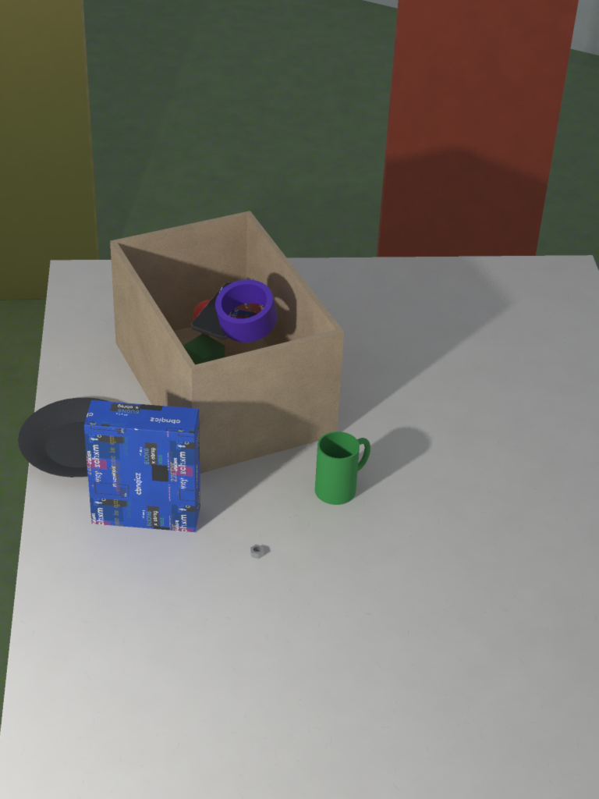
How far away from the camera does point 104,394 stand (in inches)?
99.72

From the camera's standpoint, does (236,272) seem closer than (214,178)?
Yes

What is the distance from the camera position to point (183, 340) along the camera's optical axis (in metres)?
2.653

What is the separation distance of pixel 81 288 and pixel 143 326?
0.371 m

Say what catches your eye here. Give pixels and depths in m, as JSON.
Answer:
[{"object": "nut", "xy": [256, 548], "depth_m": 2.255}, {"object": "mug", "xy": [338, 466], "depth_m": 2.291}]

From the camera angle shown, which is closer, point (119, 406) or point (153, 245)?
point (119, 406)

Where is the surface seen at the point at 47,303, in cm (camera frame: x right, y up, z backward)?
(-46.8, 17.9, -273.0)

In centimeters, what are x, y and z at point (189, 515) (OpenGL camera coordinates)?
(-16.9, -17.9, -226.0)

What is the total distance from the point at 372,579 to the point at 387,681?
0.196 meters

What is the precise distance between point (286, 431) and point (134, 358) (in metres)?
0.322

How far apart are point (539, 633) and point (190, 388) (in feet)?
2.116

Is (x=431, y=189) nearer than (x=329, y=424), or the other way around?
(x=329, y=424)

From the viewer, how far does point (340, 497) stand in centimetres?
233.4

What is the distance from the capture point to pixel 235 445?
2.383 metres

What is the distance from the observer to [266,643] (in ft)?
6.946

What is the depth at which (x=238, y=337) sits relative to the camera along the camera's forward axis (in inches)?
95.00

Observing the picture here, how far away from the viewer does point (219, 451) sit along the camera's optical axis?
2376 mm

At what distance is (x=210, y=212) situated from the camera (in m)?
4.651
